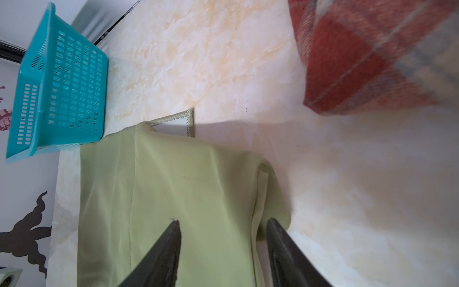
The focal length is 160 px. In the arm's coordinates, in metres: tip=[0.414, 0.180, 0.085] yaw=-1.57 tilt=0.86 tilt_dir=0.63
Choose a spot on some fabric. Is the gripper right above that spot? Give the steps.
Fabric: pixel (155, 178)
Spot straight below the gripper: (258, 209)
Gap right in the image ≈ -0.156 m
Gap up in the image ≈ 0.020 m
Image right, in the arm's axes = (cos(yaw), sin(yaw)) = (cos(-1.57), sin(-1.57)) = (0.001, -1.000)
Image up, in the arm's axes = (-sin(yaw), cos(yaw)) = (1.000, 0.001)
Move = gap right × image right + gap up × image up = -0.156 × (0.001, -1.000) + 0.020 × (1.000, 0.001) = (0.020, 0.156) m
Target = tip + move = (0.414, 0.180) + (0.020, 0.156) = (0.434, 0.336) m
Distance to move = √(0.020² + 0.156²) = 0.157 m
Lined up (within 0.02 m)? 0.157 ≥ 0.02, so no
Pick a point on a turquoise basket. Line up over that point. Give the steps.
Turquoise basket: pixel (59, 98)
Spot straight below the gripper: (258, 209)
Gap right in the image ≈ -0.332 m
Gap up in the image ≈ 0.150 m
Image right, in the arm's axes = (cos(yaw), sin(yaw)) = (cos(-1.57), sin(-1.57)) = (0.001, -1.000)
Image up, in the arm's axes = (-sin(yaw), cos(yaw)) = (1.000, 0.001)
Move = gap right × image right + gap up × image up = -0.332 × (0.001, -1.000) + 0.150 × (1.000, 0.001) = (0.150, 0.332) m
Target = tip + move = (0.414, 0.180) + (0.150, 0.332) = (0.564, 0.512) m
Distance to move = √(0.150² + 0.332²) = 0.364 m
Lined up already (within 0.02 m)? 0.364 ≥ 0.02, so no
